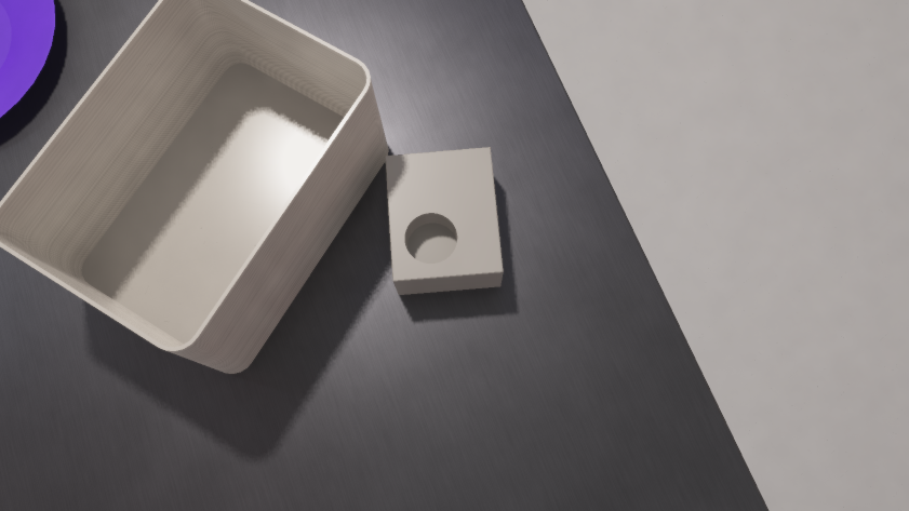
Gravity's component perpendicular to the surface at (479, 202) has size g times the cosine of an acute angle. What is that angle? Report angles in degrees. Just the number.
0
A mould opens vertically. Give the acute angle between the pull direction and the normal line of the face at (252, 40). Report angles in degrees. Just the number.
90
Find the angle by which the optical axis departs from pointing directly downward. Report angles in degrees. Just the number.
16
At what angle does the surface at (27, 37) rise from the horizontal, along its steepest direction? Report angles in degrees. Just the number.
18
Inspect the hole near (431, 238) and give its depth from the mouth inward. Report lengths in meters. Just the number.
0.02
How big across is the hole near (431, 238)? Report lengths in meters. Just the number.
0.03
